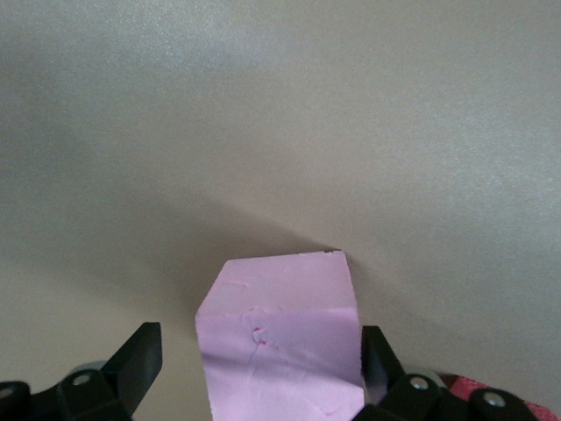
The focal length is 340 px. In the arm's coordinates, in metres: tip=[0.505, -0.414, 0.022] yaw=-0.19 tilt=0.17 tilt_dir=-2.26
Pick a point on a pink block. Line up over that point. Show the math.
Pink block: at (279, 338)
Spot straight below the gripper: (261, 342)
Offset right in the image ≈ 0.012 m
Offset up in the image ≈ 0.025 m
Image right, in the arm's axes = (cos(yaw), sin(yaw)) = (cos(-0.19), sin(-0.19)) = (0.982, -0.189)
Image up, in the arm's axes = (-sin(yaw), cos(yaw)) = (0.189, 0.982)
Move = offset right × image right + offset up × image up = 0.012 × (0.982, -0.189) + 0.025 × (0.189, 0.982) = (0.017, 0.022) m
New position = tip + move = (0.505, -0.414) + (0.017, 0.022) = (0.522, -0.392) m
Length of the move = √(0.017² + 0.022²) = 0.028 m
Lined up to begin with (within 0.02 m)? 0.028 ≥ 0.02, so no
